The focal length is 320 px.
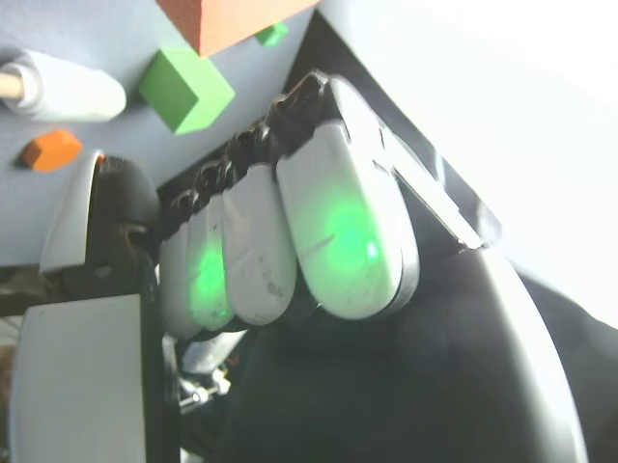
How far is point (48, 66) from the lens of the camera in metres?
0.24

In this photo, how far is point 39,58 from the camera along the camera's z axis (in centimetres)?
23.2
